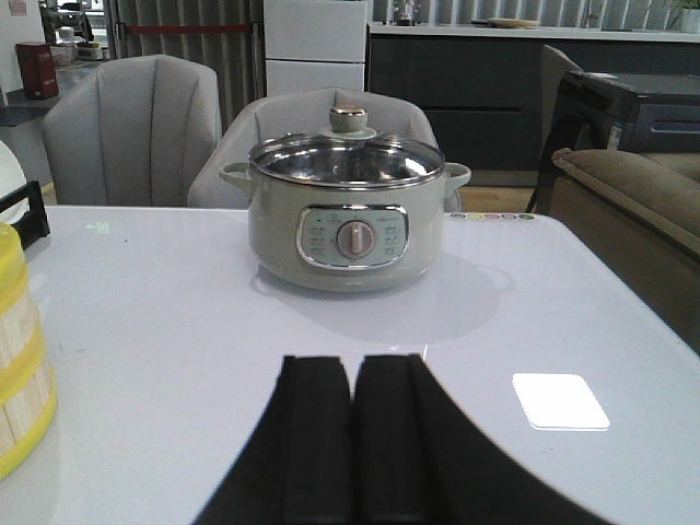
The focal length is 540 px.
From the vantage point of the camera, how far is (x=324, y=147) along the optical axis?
63.5 centimetres

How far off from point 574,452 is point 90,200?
1.450 meters

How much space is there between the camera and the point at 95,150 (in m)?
1.492

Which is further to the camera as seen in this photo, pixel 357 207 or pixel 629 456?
pixel 357 207

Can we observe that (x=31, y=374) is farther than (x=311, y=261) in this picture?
No

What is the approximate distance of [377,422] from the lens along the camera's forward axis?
0.098 meters

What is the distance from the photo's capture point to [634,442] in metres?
0.430

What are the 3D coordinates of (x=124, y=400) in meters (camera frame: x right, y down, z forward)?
(-0.189, 0.128, 0.461)

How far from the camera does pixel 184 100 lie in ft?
4.717

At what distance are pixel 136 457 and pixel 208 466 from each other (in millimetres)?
56

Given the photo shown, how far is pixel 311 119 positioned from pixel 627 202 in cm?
83.3

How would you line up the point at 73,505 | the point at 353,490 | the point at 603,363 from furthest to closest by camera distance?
the point at 603,363 → the point at 73,505 → the point at 353,490

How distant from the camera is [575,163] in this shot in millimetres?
1598

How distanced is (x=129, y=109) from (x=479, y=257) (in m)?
1.146

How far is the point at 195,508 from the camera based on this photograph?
1.202 ft

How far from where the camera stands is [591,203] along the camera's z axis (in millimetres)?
1498

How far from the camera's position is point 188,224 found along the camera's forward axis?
82.0cm

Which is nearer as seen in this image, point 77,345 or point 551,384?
point 551,384

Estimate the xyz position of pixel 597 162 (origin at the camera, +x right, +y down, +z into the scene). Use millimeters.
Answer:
(706, -246, 1525)

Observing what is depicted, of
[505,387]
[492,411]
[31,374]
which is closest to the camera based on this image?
[31,374]

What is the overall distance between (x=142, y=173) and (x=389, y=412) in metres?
1.565

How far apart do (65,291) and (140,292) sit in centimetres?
8.6

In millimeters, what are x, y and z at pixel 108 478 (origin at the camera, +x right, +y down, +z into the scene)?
(-169, 162, 386)
